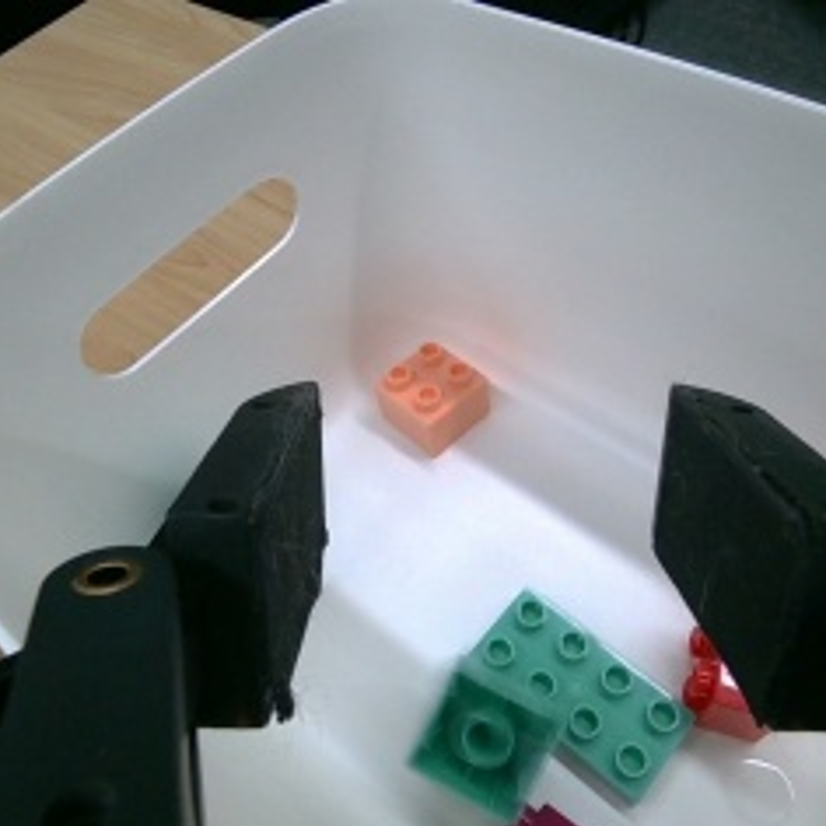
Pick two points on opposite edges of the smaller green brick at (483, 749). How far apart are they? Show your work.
Physical size ~ 2.9 cm
Opposite edges: (460, 791), (509, 703)
Apparent size = sqrt((509 - 460)**2 + (791 - 703)**2) = 101 px
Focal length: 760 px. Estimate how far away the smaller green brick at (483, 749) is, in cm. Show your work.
Depth = focal length * physical size / apparent size = 760 * 2.9 / 101 = 21.8 cm
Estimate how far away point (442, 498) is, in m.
0.29
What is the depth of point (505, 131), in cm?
22.3
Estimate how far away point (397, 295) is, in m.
0.29
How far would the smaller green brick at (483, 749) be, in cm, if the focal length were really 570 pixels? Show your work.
Depth = focal length * physical size / apparent size = 570 * 2.9 / 101 = 16.4 cm
